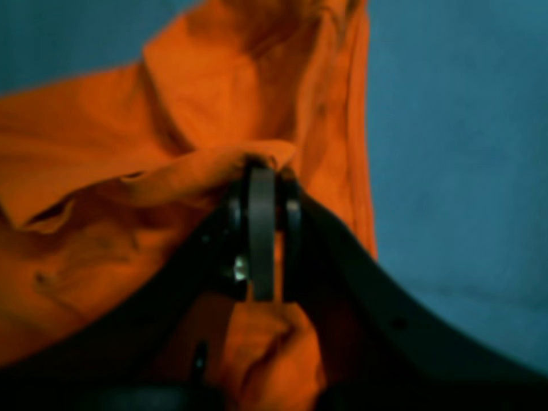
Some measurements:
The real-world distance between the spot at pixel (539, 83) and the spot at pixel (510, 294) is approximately 10.2 cm.
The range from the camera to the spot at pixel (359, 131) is 15.2 cm.
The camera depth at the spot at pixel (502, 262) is 14.7 cm.
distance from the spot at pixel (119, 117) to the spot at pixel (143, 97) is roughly 1.6 cm
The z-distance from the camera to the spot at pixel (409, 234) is 15.5 cm.
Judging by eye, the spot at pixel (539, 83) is 15.0 cm from the camera.
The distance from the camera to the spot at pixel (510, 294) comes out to 14.6 cm.
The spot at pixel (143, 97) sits 15.8 cm from the camera.
